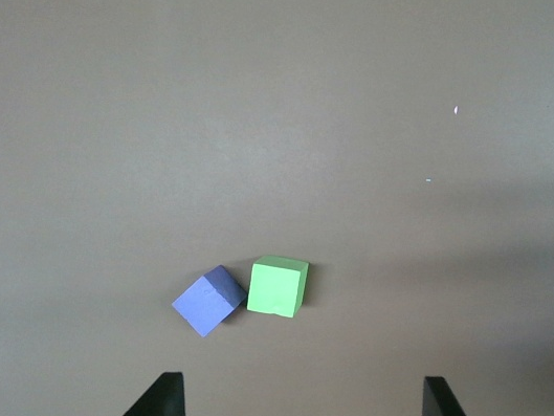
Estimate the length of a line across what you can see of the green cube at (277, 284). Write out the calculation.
Physical size ≈ 7.2 cm
Endpoints: (272, 313), (282, 257)
Apparent size = sqrt((282 - 272)^2 + (313 - 257)^2) = 57 px
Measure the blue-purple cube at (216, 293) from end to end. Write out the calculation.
Physical size ≈ 7.9 cm
Endpoints: (187, 320), (233, 279)
Apparent size = sqrt((233 - 187)^2 + (320 - 279)^2) = 62 px
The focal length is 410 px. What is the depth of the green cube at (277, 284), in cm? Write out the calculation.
Depth = focal length * physical size / apparent size = 410 * 7.2 / 57 = 51.8 cm
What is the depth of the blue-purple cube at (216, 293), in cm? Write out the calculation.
Depth = focal length * physical size / apparent size = 410 * 7.9 / 62 = 52.2 cm
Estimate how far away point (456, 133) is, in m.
0.507
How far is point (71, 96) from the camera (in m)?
0.545
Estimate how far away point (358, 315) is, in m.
0.557
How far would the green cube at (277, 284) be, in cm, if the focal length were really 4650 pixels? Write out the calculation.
Depth = focal length * physical size / apparent size = 4650 * 7.2 / 57 = 587.4 cm
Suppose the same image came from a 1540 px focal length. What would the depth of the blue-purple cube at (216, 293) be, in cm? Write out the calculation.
Depth = focal length * physical size / apparent size = 1540 * 7.9 / 62 = 196.2 cm
